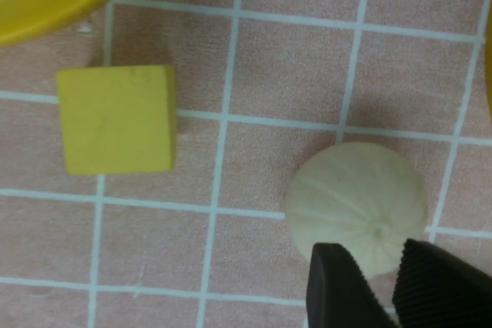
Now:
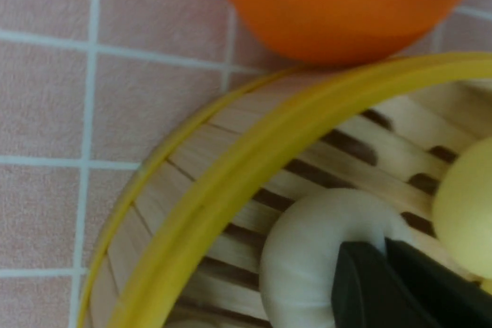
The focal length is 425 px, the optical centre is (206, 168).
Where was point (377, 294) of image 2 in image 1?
on the gripper
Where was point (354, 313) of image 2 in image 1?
on the gripper
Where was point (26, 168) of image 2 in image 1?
out of view
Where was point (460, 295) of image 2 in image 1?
on the gripper
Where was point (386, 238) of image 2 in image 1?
on the gripper
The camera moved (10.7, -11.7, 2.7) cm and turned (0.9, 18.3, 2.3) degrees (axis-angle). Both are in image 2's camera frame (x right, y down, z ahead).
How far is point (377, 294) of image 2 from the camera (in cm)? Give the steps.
In image 1: it moves with the camera, so can't triangulate
Depth ≈ 9.3 cm
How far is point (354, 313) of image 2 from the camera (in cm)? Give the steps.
In image 1: it moves with the camera, so can't triangulate
Depth ≈ 9.5 cm
